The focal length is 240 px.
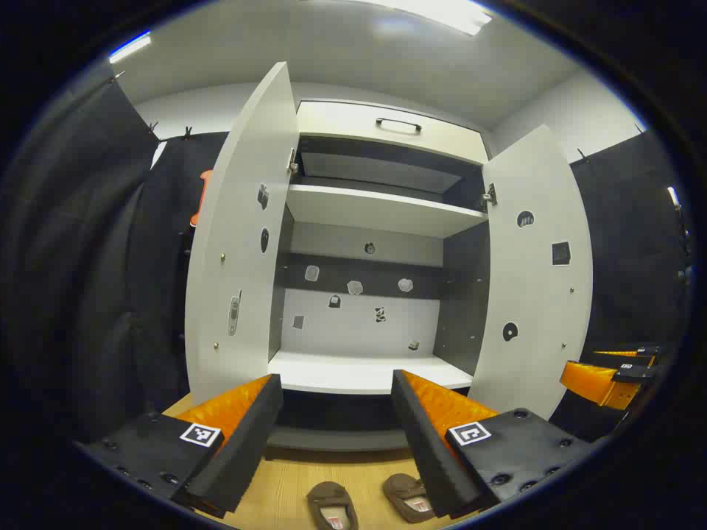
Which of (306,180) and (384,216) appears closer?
(384,216)

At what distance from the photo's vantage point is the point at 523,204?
1.346ft

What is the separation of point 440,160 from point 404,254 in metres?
0.38

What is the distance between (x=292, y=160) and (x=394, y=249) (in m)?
0.47

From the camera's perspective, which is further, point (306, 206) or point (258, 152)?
point (306, 206)

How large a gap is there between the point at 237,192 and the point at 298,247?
1.754 ft

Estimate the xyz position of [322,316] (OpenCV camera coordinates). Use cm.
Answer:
(-10.2, 19.5, 75.4)

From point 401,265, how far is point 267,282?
499 mm

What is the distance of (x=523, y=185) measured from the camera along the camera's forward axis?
15.96 inches

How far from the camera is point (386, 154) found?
2.040ft

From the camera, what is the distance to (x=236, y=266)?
264mm

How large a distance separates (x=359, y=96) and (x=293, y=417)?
204.5 centimetres

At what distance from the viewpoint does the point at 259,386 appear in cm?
12.3

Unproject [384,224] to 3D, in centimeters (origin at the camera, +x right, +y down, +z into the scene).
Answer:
(10.1, -14.6, 74.2)

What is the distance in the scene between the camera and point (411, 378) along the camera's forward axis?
130 millimetres

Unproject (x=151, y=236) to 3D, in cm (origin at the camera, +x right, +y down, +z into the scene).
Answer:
(-92.3, -15.5, 78.1)

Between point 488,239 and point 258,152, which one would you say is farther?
point 488,239

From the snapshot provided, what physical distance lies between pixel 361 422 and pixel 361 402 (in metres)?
0.13

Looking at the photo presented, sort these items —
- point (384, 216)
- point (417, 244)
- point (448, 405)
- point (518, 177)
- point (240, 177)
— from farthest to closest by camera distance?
1. point (417, 244)
2. point (384, 216)
3. point (518, 177)
4. point (240, 177)
5. point (448, 405)

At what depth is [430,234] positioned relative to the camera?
79.1 cm

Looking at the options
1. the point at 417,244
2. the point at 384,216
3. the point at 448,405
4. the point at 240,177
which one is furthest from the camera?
the point at 417,244

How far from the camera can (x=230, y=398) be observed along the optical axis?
0.10 m

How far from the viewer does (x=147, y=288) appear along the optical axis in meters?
0.75
